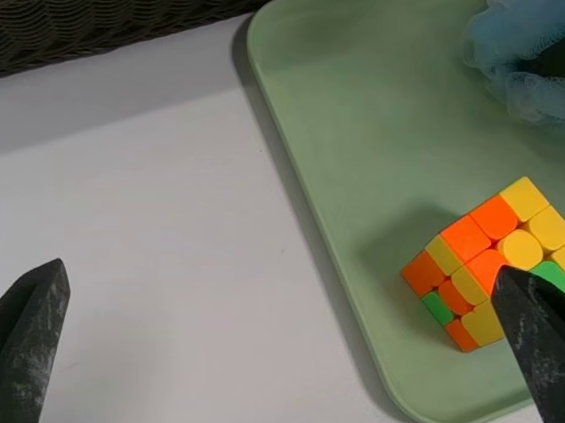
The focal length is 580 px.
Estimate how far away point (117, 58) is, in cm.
34.4
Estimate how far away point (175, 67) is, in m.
0.343
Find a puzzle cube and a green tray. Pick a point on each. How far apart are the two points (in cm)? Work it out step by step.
Puzzle cube: pixel (513, 233), depth ≈ 25.9 cm
Green tray: pixel (407, 144), depth ≈ 33.3 cm
Gap in the image plane ≈ 6.6 cm
Depth gap = 33.3 - 25.9 = 7.4 cm
Total distance = sqrt(gap in the image plane^2 + depth gap^2) = sqrt(6.6^2 + 7.4^2) = 9.9 cm
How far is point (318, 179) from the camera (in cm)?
32.4
